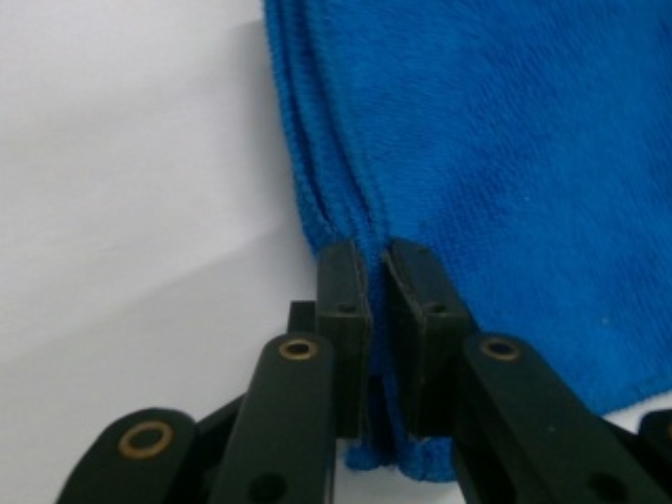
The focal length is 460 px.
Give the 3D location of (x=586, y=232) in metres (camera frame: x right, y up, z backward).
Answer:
(0.078, 0.006, -0.142)

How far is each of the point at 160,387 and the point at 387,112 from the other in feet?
0.30

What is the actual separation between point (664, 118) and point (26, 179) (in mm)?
201

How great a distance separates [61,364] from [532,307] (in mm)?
119

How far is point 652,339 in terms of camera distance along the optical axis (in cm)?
12.8

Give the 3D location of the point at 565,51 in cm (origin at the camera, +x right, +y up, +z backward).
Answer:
(7.7, 6.8, -15.4)

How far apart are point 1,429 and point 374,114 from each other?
11.6cm

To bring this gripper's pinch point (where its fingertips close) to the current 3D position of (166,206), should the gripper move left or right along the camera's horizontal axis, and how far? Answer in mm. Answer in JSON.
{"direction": "left", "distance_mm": 54}

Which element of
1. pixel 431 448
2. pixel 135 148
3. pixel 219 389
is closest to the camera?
pixel 431 448

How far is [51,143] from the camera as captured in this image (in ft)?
0.41

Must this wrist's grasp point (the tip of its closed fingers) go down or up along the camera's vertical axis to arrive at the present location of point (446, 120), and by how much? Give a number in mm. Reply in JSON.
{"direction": "up", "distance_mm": 46}

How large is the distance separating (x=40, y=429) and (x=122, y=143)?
7.7 cm

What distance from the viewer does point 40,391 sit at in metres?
0.10

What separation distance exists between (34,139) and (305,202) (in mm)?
79

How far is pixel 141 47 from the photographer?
145mm

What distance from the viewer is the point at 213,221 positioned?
127 mm

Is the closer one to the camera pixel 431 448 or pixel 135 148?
pixel 431 448

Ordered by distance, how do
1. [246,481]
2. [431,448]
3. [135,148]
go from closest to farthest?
[246,481] < [431,448] < [135,148]

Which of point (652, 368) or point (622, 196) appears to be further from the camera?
point (622, 196)

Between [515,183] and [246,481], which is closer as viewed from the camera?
[246,481]

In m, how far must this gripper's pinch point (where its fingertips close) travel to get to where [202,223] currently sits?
0.05

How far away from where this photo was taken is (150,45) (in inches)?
5.76

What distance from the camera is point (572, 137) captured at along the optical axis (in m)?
0.15

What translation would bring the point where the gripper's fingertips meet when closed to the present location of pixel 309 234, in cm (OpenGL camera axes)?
(-1.4, 1.2, -0.2)

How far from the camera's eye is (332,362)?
6.7cm

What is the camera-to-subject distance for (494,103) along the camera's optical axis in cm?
14.5

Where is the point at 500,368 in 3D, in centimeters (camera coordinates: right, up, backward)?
(2.4, -1.7, -6.6)
